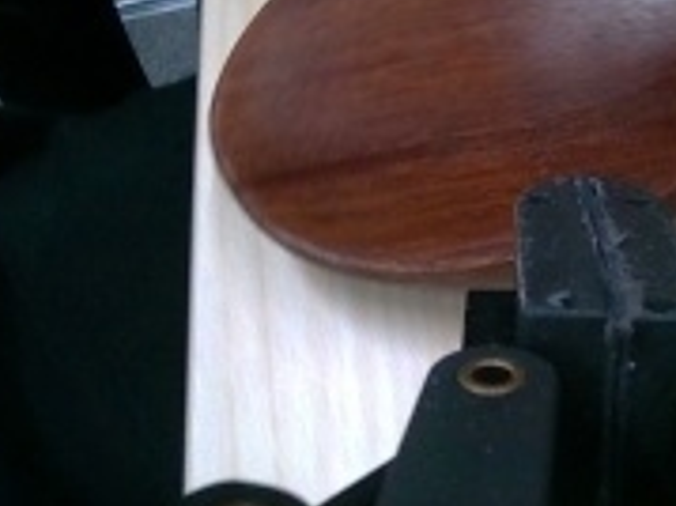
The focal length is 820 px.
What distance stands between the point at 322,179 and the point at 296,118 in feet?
0.050

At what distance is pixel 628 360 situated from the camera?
67 mm

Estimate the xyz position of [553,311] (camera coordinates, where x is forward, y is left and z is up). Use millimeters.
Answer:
(69, -18, -5)

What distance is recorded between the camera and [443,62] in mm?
118

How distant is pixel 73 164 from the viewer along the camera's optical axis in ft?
0.800

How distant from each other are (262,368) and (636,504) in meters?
0.068

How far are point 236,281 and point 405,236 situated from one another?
0.143ft

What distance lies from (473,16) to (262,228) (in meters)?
0.045

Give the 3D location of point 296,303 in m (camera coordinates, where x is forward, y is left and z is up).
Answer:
(0.131, 0.006, -0.008)

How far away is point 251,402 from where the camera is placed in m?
0.126

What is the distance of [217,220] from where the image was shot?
143 mm

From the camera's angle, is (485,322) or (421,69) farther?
(421,69)

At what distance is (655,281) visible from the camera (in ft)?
0.229

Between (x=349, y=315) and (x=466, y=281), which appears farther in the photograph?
(x=349, y=315)

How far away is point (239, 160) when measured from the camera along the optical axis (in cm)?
13.5

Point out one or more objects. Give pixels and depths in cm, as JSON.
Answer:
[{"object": "spoon bowl", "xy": [496, 69], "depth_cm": 11.3}]

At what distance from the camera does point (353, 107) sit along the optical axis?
11.9cm
